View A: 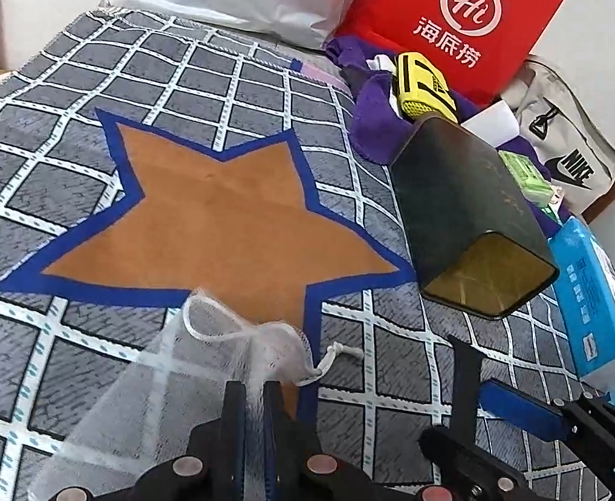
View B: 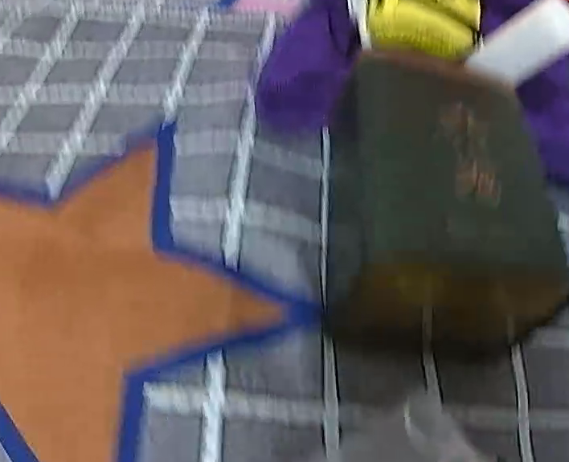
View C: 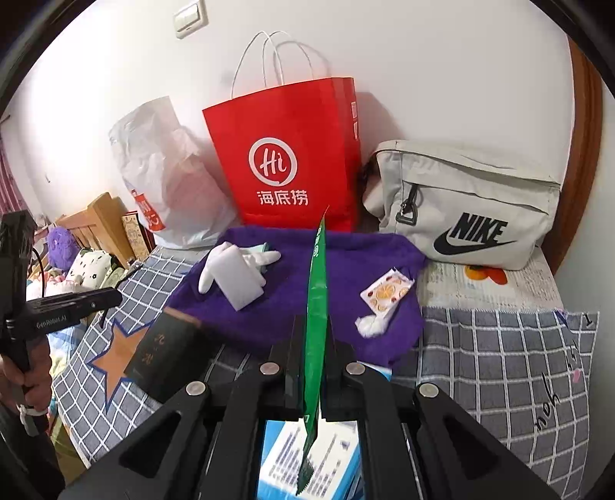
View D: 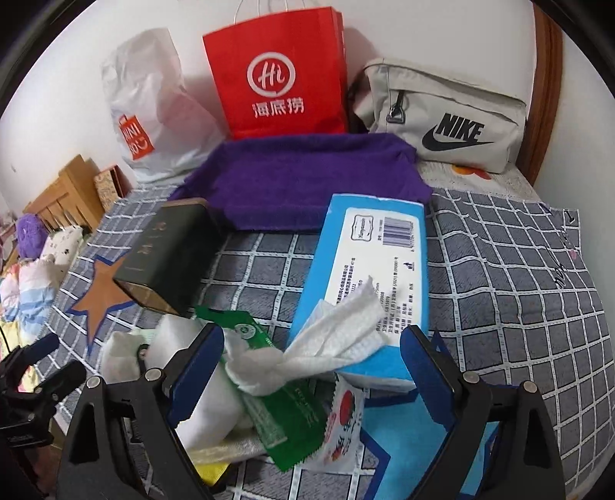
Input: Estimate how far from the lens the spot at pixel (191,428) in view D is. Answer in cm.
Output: Estimated at 9.1 centimeters.
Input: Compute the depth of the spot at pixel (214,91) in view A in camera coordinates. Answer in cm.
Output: About 24.5 centimeters.
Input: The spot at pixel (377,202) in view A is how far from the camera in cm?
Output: Around 23.0 centimeters.
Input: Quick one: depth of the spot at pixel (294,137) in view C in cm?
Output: Roughly 30.5 centimeters.
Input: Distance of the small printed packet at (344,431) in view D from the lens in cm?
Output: Close to 11.5 centimeters.
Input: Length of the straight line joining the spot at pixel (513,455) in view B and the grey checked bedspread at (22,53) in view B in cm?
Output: That's roughly 33.7 centimeters.
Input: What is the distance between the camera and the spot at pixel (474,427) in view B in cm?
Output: Depth: 17.2 centimeters.
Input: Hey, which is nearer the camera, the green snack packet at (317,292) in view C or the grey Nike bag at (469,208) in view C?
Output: The green snack packet, by the look of it.
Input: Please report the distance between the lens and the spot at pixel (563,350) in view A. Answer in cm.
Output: Around 26.3 centimeters.
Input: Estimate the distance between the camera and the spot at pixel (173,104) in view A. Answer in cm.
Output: It's roughly 21.8 centimeters from the lens.
